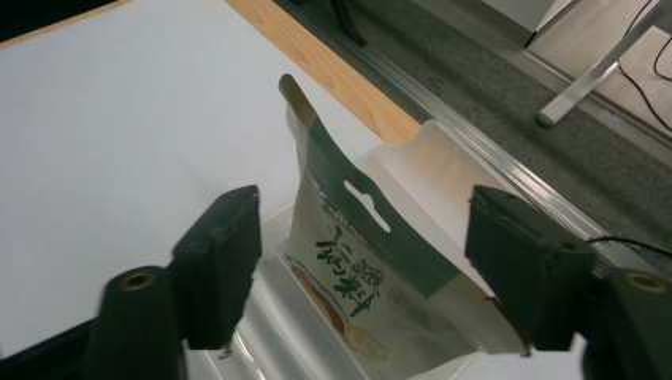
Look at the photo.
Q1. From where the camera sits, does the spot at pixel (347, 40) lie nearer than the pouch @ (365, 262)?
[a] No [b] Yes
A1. a

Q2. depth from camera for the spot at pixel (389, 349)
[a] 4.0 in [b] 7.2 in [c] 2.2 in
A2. b

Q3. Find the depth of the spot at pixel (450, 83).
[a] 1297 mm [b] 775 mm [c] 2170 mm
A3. a

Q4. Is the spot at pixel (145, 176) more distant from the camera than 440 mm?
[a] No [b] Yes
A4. a

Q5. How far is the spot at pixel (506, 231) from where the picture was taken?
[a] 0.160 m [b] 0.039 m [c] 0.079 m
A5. c

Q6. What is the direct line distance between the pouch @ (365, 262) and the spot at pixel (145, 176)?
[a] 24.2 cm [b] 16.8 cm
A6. a

